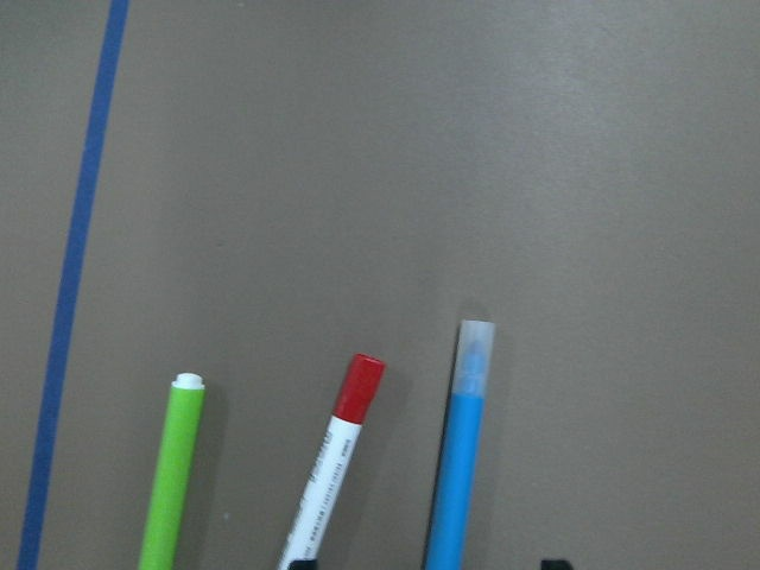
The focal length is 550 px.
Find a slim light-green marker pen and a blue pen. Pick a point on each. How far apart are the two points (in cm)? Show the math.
Slim light-green marker pen: pixel (185, 394), depth ≈ 25.9 cm
Blue pen: pixel (476, 333), depth ≈ 25.7 cm
Difference in the image plane ≈ 14.0 cm
Depth difference = 25.9 - 25.7 = 0.2 cm
Total distance = √(difference in the image plane² + depth difference²) = √(14.0² + 0.2²) = 14.0 cm
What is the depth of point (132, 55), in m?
0.29
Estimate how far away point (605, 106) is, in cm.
27.3
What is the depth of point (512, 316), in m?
0.27
